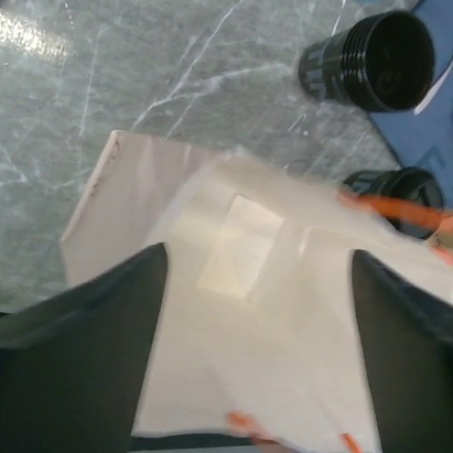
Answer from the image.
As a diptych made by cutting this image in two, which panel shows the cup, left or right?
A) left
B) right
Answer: B) right
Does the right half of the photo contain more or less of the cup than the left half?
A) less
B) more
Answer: B) more
